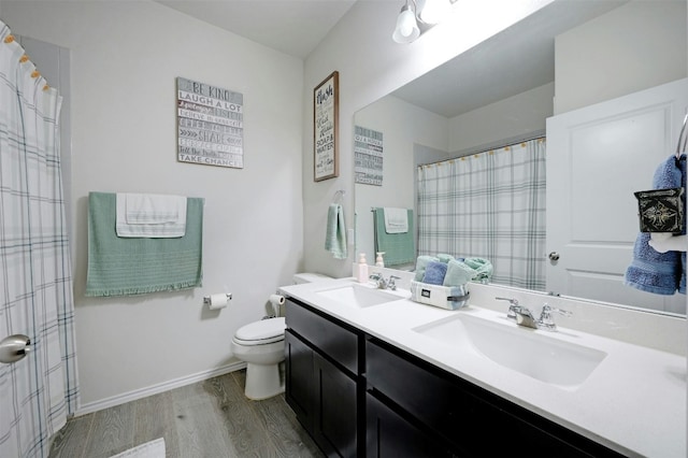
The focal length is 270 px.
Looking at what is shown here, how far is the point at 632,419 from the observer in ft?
1.65

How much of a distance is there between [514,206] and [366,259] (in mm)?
954

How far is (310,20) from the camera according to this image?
2.03 m

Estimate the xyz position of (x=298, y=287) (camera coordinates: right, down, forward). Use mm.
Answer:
(-265, 340, 1588)

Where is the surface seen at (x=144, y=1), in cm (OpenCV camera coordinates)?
(-134, -153, 184)

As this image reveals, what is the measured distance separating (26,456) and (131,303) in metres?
0.92

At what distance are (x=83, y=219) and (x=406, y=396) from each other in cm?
207

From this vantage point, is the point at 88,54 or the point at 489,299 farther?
the point at 88,54

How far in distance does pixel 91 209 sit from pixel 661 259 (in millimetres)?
2501

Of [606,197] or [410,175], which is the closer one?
[606,197]

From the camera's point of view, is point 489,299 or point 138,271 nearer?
point 489,299

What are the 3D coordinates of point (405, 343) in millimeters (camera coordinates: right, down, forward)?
(187, 346, 827)

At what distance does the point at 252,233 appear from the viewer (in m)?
2.26

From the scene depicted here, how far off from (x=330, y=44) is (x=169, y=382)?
9.09 feet

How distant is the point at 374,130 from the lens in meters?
1.76

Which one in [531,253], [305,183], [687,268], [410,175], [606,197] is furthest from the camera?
[305,183]

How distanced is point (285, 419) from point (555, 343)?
1.49 meters

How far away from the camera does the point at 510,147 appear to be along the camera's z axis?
1.11m

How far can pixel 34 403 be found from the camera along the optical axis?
3.51 feet

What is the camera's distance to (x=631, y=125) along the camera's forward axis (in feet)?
2.65

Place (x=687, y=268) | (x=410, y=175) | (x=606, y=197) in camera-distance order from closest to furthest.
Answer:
(x=687, y=268) < (x=606, y=197) < (x=410, y=175)

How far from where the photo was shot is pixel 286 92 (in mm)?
2408

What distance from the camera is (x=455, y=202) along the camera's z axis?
4.33ft
